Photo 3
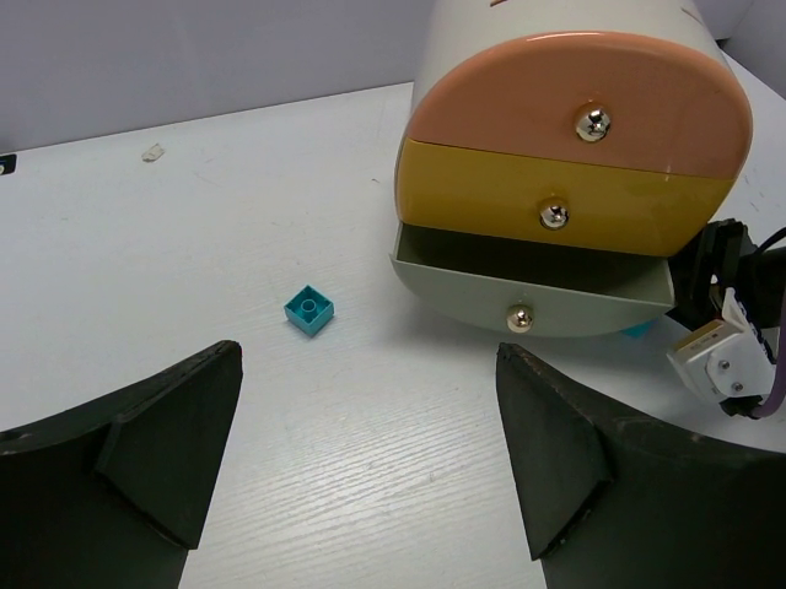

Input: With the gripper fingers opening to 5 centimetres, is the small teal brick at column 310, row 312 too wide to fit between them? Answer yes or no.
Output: No
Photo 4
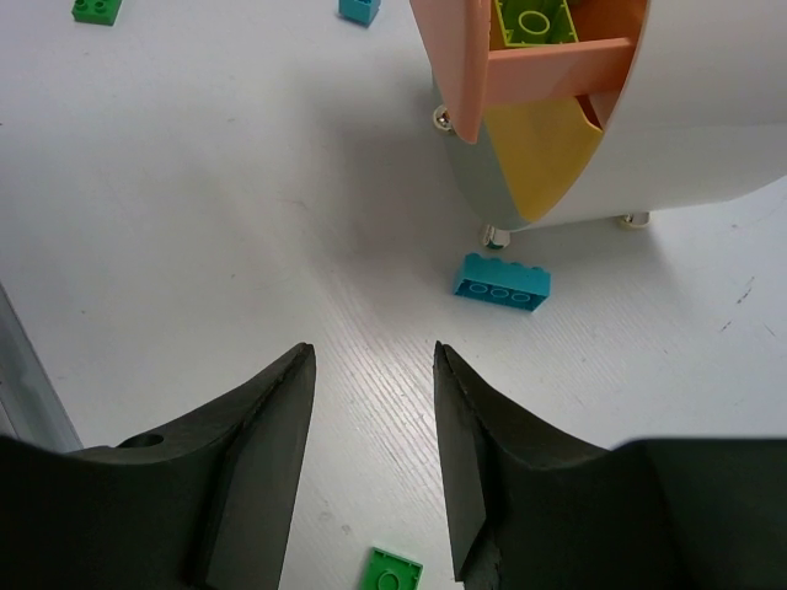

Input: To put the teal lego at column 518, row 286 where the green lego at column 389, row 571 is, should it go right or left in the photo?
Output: Left
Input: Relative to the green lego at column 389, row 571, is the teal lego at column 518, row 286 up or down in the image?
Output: Up
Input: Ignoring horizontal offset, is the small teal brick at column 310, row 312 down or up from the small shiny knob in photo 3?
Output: Down
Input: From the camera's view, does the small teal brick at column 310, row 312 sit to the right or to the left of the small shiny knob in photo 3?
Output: Left
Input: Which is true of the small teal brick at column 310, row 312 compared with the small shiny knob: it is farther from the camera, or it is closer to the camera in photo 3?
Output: Farther
